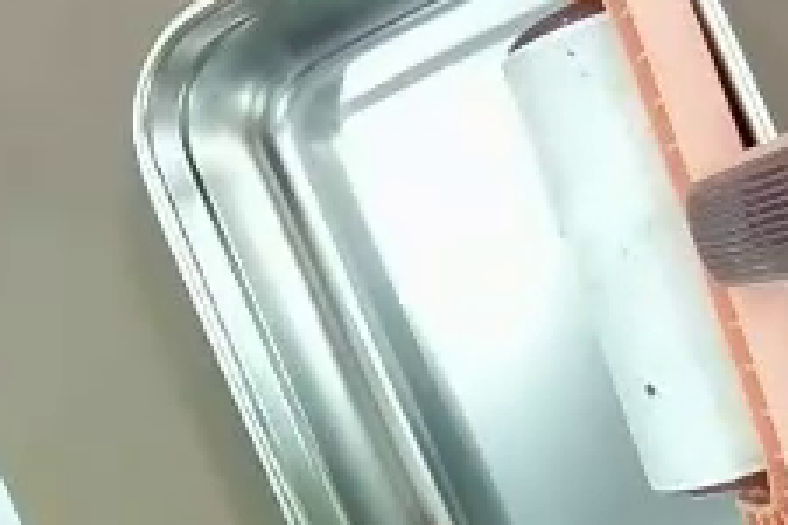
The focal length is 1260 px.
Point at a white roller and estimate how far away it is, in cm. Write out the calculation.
Location: (614, 204)
Edge pixels: (555, 28), (713, 488)
Apparent span = √((713 − 555)² + (488 − 28)²) = 486 px
Physical span ≈ 9.9 cm
Distance = focal length × physical span ÷ apparent span = 1260 × 9.9 ÷ 486 = 25.7 cm
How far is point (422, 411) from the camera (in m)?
0.32
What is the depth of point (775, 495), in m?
0.25
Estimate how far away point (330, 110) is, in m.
0.31
